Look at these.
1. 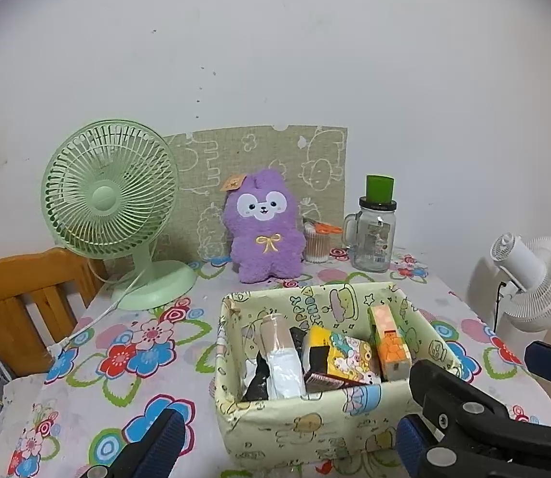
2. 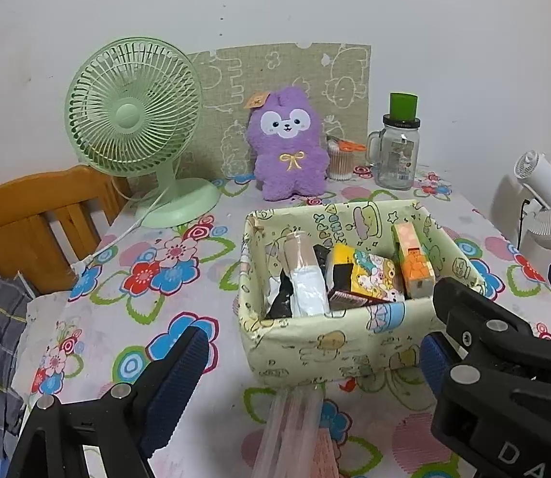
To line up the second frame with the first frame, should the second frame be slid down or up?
down
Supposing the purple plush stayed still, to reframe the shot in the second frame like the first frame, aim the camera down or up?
up
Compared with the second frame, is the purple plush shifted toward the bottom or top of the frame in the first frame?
bottom
